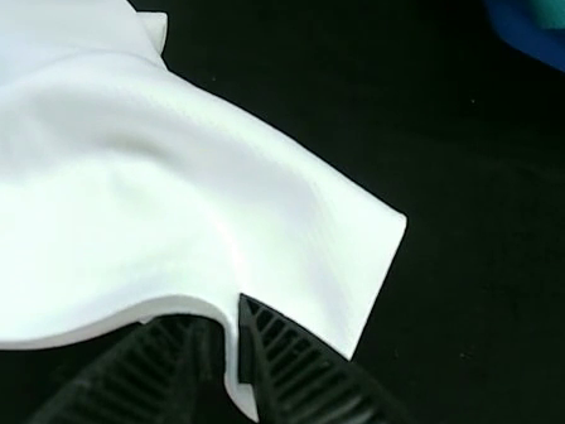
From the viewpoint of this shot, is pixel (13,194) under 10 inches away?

yes

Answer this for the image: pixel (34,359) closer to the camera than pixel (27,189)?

no

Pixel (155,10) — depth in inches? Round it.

8 inches

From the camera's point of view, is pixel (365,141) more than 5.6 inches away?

yes

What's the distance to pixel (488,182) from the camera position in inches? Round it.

8 inches

